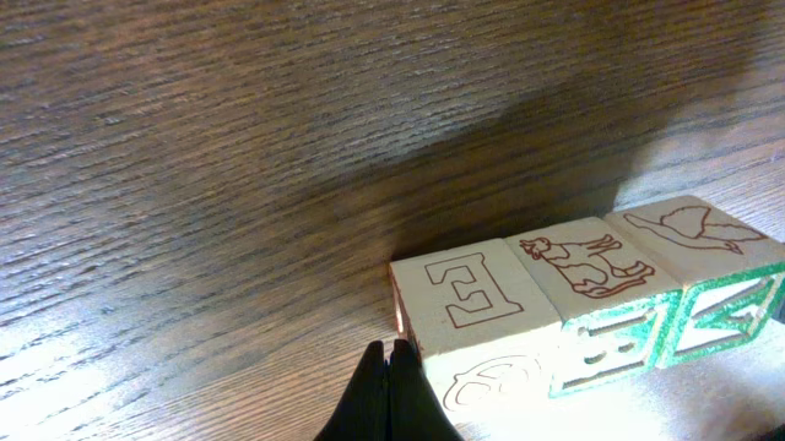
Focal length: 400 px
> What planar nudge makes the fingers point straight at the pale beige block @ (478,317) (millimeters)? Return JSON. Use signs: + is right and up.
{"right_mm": 19, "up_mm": 16}
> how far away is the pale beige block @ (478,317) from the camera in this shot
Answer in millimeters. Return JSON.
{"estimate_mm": 85}
